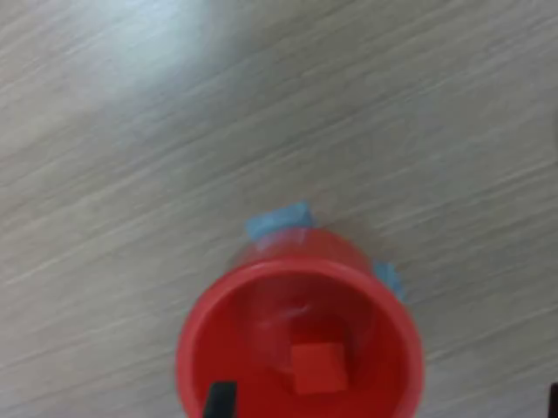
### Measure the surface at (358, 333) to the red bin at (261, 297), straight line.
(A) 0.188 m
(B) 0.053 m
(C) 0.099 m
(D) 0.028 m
(B) 0.053 m

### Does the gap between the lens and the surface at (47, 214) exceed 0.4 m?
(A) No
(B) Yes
(A) No

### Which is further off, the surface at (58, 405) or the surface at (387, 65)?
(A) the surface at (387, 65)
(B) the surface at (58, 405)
(B) the surface at (58, 405)

